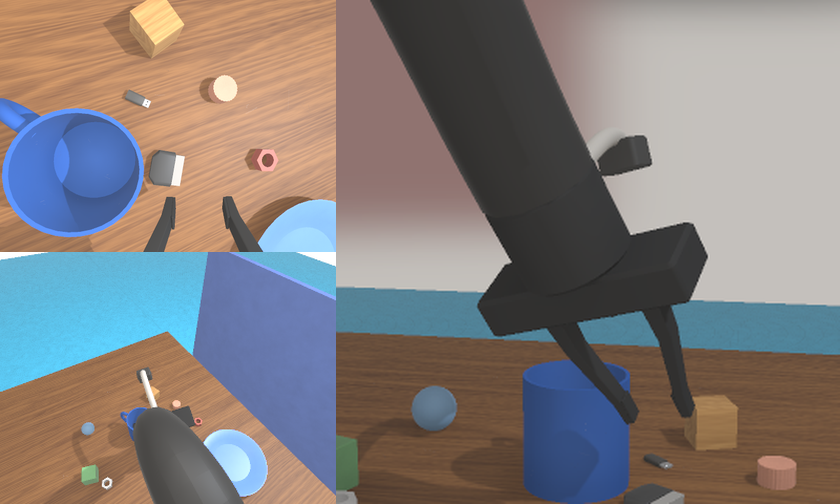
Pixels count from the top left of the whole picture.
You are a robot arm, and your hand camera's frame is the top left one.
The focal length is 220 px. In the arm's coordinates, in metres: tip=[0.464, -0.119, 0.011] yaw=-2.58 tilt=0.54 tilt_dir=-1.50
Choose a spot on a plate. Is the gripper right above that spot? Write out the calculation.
Plate: pixel (318, 244)
Where the gripper would land: (179, 184)
Error right in the image ~ 0.193 m
Error up in the image ~ -0.094 m
Image right, in the arm's axes = (cos(yaw), sin(yaw)) = (cos(-2.58), sin(-2.58)) = (-0.846, -0.533)
Image up, in the arm's axes = (-sin(yaw), cos(yaw)) = (0.533, -0.846)
Move = error right * image right + error up * image up = 0.193 * (-0.846, -0.533) + (-0.094) * (0.533, -0.846) = (-0.213, -0.023) m
Target = tip + move = (0.464, -0.119) + (-0.213, -0.023) = (0.251, -0.142) m
Distance to move = sqrt((-0.213)**2 + (-0.023)**2) = 0.214 m
Lined up (within 0.02 m)? 0.214 >= 0.02, so no
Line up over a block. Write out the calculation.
Block: pixel (155, 25)
Where the gripper would land: (179, 184)
Error right in the image ~ -0.028 m
Error up in the image ~ 0.154 m
Image right, in the arm's axes = (cos(yaw), sin(yaw)) = (cos(-2.58), sin(-2.58)) = (-0.846, -0.533)
Image up, in the arm's axes = (-sin(yaw), cos(yaw)) = (0.533, -0.846)
Move = error right * image right + error up * image up = -0.028 * (-0.846, -0.533) + 0.154 * (0.533, -0.846) = (0.106, -0.115) m
Target = tip + move = (0.464, -0.119) + (0.106, -0.115) = (0.570, -0.234) m
Distance to move = sqrt(0.106**2 + (-0.115)**2) = 0.156 m
Lined up before the move (within 0.02 m)? 0.156 >= 0.02, so no
